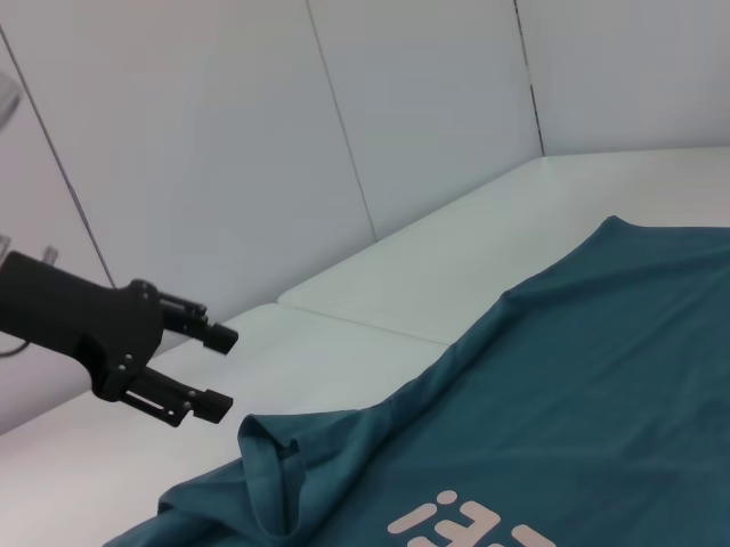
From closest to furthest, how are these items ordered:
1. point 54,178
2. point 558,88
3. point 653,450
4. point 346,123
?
point 653,450 → point 54,178 → point 346,123 → point 558,88

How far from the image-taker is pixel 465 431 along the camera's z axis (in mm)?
520

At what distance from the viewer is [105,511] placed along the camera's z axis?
571 millimetres

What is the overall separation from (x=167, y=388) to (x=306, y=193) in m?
0.55

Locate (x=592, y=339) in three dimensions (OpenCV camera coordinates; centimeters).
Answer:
(18.9, 5.4, 59.4)

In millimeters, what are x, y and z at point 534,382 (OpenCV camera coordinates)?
(131, 85, 557)

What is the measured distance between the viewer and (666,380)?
50.7 centimetres

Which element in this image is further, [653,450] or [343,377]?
[343,377]

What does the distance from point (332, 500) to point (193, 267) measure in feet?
1.65

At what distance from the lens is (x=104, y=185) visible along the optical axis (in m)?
0.83

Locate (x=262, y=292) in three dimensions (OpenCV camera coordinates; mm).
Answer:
(-153, 23, 971)

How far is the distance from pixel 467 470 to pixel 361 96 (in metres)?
0.67

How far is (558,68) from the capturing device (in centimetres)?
114.9

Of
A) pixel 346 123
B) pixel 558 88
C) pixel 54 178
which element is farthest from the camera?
pixel 558 88

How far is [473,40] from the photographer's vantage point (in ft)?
3.65

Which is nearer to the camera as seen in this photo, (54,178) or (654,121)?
(54,178)

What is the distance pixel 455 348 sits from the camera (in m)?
0.64

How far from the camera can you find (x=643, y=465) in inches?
16.98

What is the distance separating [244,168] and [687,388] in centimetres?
62.8

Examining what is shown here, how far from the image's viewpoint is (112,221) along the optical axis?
84.7 centimetres

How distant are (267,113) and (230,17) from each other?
0.412 feet

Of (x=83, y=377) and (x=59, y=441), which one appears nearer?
(x=59, y=441)

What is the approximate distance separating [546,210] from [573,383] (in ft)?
1.51
